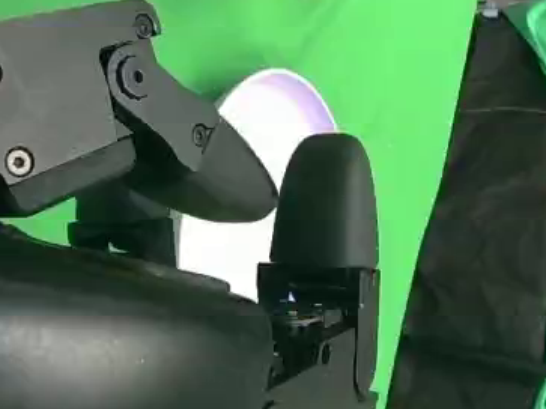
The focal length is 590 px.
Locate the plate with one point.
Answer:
(277, 101)

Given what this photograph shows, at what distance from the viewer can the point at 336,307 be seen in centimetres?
12.8

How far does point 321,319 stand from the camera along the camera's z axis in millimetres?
120

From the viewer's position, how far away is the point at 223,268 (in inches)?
12.87

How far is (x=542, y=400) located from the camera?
931 millimetres
